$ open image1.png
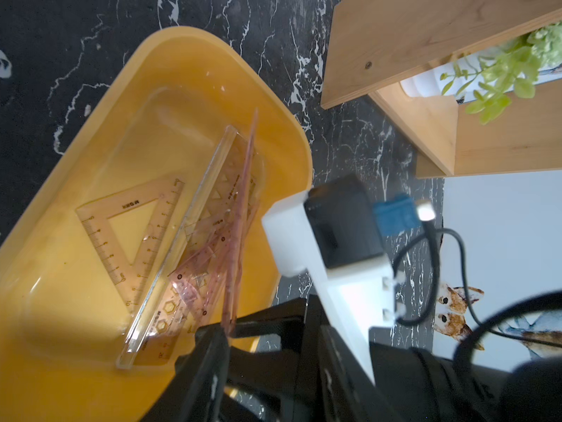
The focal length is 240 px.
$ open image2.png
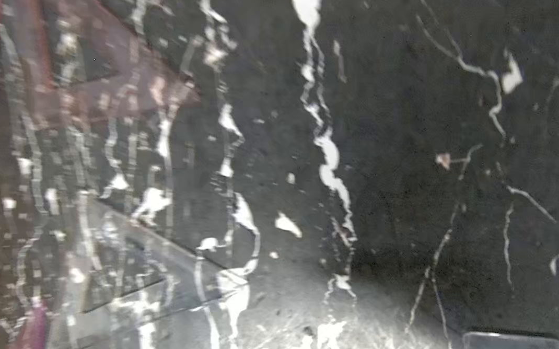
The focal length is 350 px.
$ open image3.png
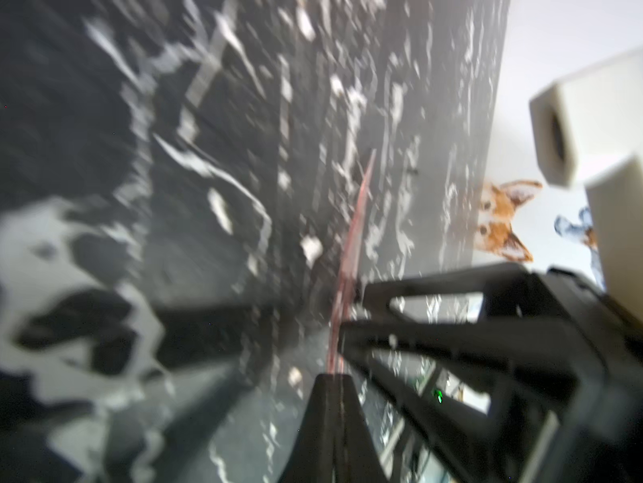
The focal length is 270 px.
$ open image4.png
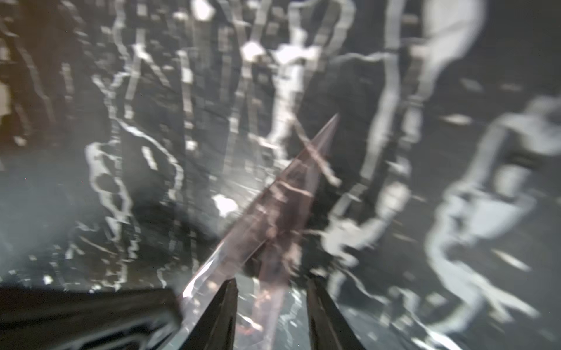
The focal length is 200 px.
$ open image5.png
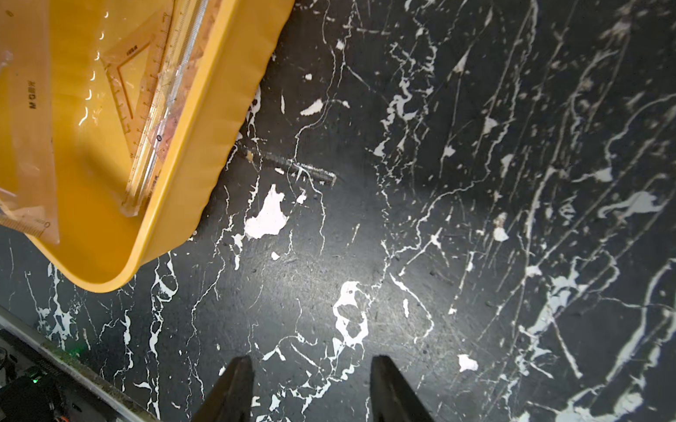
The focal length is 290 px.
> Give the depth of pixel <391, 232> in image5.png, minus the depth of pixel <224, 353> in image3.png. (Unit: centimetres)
10.1 centimeters
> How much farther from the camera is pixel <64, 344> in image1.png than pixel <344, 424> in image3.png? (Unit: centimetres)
8.7 centimeters
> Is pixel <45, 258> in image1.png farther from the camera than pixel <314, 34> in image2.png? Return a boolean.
True
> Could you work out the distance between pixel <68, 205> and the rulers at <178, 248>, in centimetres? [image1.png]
About 8.1 centimeters
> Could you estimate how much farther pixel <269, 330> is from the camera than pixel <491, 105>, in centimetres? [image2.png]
About 3.6 centimeters
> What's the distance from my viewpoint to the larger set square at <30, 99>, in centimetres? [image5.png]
About 18.6 centimeters
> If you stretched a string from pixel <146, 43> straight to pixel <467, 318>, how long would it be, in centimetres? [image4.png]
About 18.2 centimeters
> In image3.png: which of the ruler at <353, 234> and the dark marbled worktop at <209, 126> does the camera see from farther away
The ruler
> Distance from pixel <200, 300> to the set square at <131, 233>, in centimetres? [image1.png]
About 8.3 centimeters
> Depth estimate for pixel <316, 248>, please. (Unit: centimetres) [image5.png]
About 20.0 centimeters
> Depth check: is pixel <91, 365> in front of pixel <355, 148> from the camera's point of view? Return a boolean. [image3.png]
True
